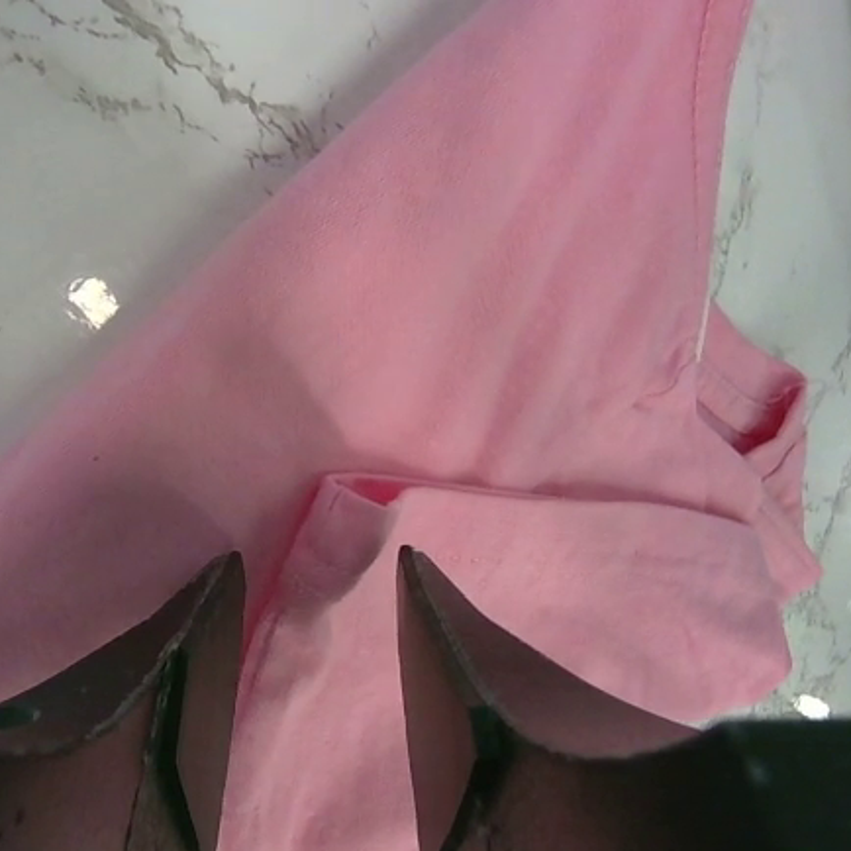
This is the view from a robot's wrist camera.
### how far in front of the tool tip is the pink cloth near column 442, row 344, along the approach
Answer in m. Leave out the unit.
0.044

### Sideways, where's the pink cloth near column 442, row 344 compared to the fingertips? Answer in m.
right: 0.027

